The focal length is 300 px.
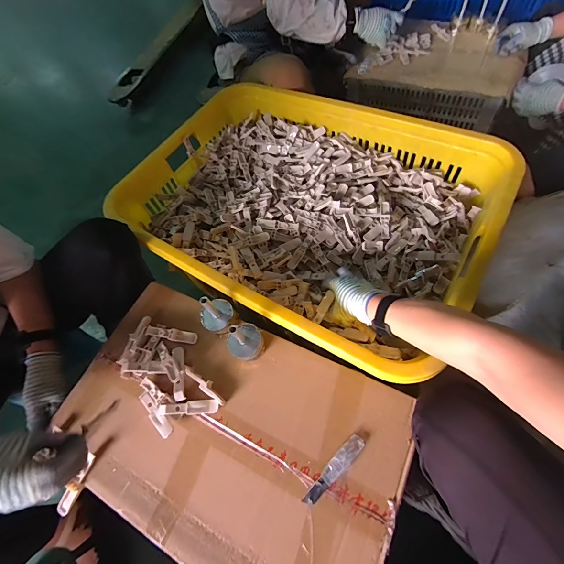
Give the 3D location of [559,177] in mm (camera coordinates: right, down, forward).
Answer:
(932, -351, 1022)

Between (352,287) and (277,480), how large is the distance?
1.109ft

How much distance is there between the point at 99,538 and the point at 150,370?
19.61 inches

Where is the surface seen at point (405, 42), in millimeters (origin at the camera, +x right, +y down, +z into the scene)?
(459, -893, 1134)

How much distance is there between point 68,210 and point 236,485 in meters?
1.298

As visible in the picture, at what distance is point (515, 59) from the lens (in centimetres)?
102.2

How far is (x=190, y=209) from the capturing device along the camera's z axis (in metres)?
0.809

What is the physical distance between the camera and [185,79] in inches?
79.27

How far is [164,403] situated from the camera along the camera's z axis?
20.98 inches

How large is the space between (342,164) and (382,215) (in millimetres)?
199

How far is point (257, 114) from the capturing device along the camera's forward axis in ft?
3.114

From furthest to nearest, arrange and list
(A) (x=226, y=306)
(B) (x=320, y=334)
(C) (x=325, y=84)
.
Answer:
(C) (x=325, y=84) → (A) (x=226, y=306) → (B) (x=320, y=334)

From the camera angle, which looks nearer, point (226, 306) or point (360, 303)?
point (360, 303)

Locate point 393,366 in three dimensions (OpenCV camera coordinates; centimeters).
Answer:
(17.4, 13.2, 47.3)

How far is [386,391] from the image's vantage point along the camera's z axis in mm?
499

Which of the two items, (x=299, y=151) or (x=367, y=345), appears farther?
(x=299, y=151)

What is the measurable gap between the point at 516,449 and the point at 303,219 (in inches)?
22.23

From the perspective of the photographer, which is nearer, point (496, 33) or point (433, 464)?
point (433, 464)

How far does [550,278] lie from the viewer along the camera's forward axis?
620mm

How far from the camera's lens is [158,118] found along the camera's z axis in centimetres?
198.2

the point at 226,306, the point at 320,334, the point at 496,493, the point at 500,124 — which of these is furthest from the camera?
the point at 500,124

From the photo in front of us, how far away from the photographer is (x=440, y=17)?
1.185 m

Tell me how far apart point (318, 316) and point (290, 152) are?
1.671 ft
